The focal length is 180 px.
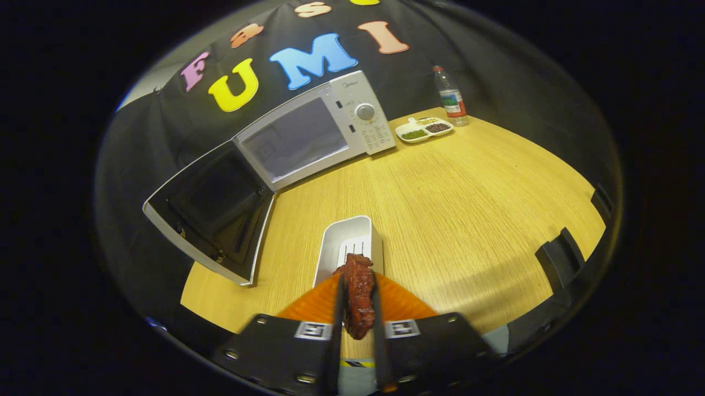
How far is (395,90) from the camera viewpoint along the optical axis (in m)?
0.617

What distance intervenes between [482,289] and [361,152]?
407mm

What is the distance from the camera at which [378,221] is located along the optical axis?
265 mm

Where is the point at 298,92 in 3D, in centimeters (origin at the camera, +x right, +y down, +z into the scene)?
(-27.0, -59.9, 64.2)

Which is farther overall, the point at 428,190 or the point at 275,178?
the point at 275,178

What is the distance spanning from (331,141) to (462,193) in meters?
0.332

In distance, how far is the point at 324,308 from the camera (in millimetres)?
88

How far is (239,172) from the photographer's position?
14.79 inches

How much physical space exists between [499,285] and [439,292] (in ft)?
0.218

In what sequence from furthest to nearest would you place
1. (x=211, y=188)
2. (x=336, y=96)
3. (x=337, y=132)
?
(x=337, y=132), (x=336, y=96), (x=211, y=188)

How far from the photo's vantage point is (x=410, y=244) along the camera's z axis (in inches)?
8.34

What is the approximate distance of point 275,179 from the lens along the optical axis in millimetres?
487

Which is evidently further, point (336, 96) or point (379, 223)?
point (336, 96)

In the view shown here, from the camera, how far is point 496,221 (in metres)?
0.174

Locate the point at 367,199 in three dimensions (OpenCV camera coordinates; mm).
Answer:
(18, -12, 317)

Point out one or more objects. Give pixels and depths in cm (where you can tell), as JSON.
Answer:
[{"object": "wooden table", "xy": [468, 220], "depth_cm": 19.7}, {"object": "white rectangular tray", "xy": [346, 242], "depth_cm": 25.3}, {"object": "white microwave", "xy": [361, 117], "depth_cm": 34.5}, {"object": "white divided dish", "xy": [419, 132], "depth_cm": 41.2}, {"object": "plastic water bottle", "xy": [451, 98]}]

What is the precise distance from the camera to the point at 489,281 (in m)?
0.129

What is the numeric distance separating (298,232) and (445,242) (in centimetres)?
25.6
